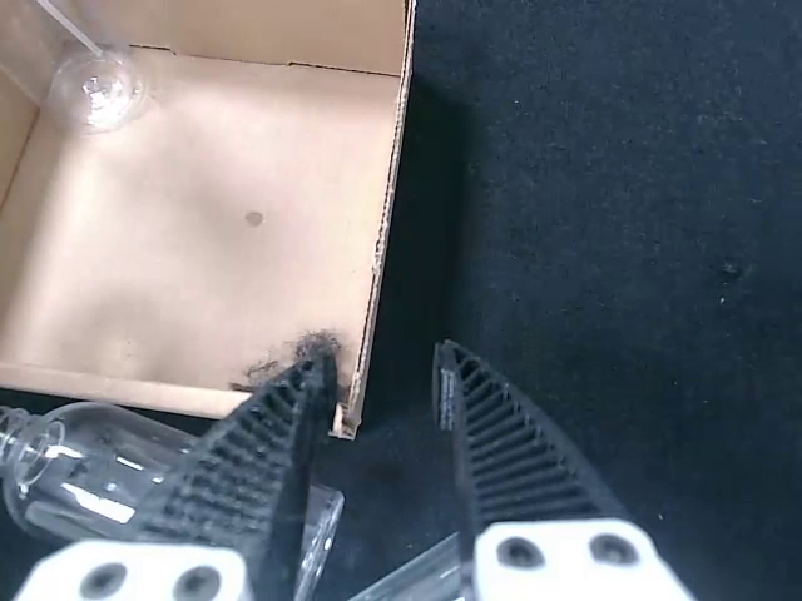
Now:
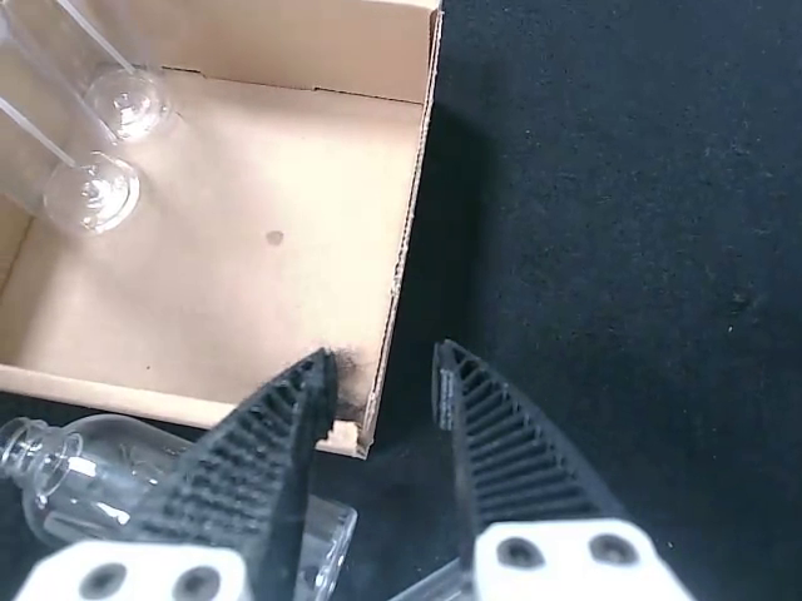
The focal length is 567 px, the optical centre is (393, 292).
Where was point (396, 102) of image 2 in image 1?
[373, 75]
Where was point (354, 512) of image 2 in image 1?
[340, 495]
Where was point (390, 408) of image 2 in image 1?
[376, 388]
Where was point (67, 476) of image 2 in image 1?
[49, 465]
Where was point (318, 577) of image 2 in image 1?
[304, 562]
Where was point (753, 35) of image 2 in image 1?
out of view
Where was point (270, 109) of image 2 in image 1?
[248, 83]
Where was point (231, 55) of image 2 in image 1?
[205, 28]
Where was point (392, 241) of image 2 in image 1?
[373, 217]
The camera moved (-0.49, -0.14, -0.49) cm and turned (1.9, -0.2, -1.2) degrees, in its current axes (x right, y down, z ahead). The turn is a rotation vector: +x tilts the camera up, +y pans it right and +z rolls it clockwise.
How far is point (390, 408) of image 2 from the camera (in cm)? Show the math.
In image 1: (376, 388)
Lens distortion: small
Corrected for the turn = (376, 388) rotated by (-1.9, 0.2, 1.2) degrees = (376, 407)
Disparity in x = 376 - 390 = -14 px
Pixels from centre = 376 - 393 = -17 px
Depth = (focal length × move right - pixels from centre × move ahead) / disparity = (567 × (-0.49) - (-17) × (-0.49)) / (-14) = (-277.83 - 8.33) / (-14) = -286.16 / (-14) = 20.4 cm
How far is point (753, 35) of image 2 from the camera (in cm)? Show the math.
In image 1: out of view, so can't triangulate
Depth by eye ≈ 25.2 cm
